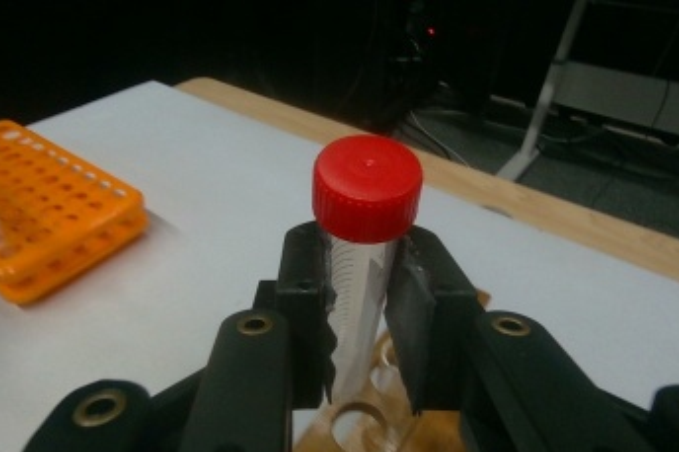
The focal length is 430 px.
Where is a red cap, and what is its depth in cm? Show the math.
Position in the image: (366, 172)
Endpoints: (312, 188), (419, 188)
Size in pixels = 419 - 312 = 107 px
Real size ≈ 1.8 cm
Distance from the camera = focal length · real size / size in pixels = 430 · 1.8 / 107 = 7.2 cm
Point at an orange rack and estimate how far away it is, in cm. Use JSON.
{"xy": [70, 212], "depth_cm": 34.7}
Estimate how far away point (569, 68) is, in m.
1.463
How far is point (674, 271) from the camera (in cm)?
39.0
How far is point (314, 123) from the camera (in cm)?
61.0
